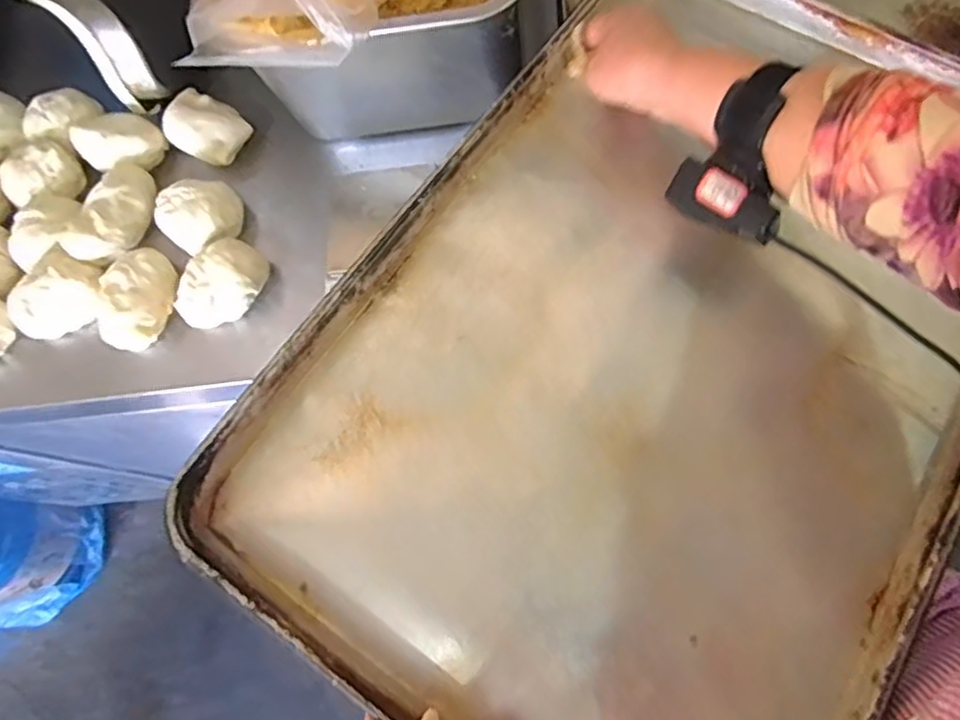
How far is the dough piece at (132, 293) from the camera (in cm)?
56.9
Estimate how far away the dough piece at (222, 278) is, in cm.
56.3
